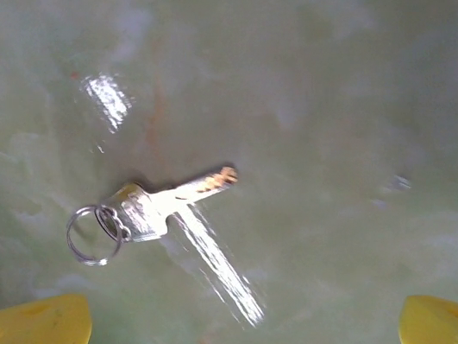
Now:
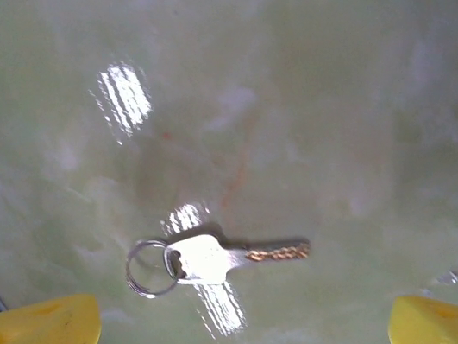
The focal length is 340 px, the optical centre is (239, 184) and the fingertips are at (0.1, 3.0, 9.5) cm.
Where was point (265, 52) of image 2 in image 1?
out of view
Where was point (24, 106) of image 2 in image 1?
out of view
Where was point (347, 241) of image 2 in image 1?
[282, 158]
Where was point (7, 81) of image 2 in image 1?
out of view
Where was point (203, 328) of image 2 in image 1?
[161, 282]
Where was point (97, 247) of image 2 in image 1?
[37, 209]
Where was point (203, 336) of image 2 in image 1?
[165, 291]
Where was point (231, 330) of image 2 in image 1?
[191, 279]
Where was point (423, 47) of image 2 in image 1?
out of view
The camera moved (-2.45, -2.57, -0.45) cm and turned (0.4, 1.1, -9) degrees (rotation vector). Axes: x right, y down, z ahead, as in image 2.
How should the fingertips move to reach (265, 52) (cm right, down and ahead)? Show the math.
Same point in image 1: out of view, so can't triangulate
Estimated depth ≈ 9.8 cm
Right of the camera = (x − centre x) × depth / focal length = (265 − 239) × 9.8 / 340 = 0.7 cm
Down from the camera = (y − centre y) × depth / focal length = (52 − 184) × 9.8 / 340 = -3.8 cm
Offset = (right, down, depth) − fingertips = (0.7, -3.8, 9.8) − (0.1, 3.0, 9.5) = (0.6, -6.8, 0.3) cm
Between the fingers? no
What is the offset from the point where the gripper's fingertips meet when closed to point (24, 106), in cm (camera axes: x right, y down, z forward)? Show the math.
Same point in image 1: out of view, so can't triangulate
Estimated depth ≈ 10.9 cm
Right of the camera = (x − centre x) × depth / focal length = (24 − 239) × 10.9 / 340 = -6.9 cm
Down from the camera = (y − centre y) × depth / focal length = (106 − 184) × 10.9 / 340 = -2.5 cm
Offset = (right, down, depth) − fingertips = (-6.9, -2.5, 10.9) − (0.1, 3.0, 9.5) = (-7.0, -5.5, 1.4) cm
Between the fingers? no
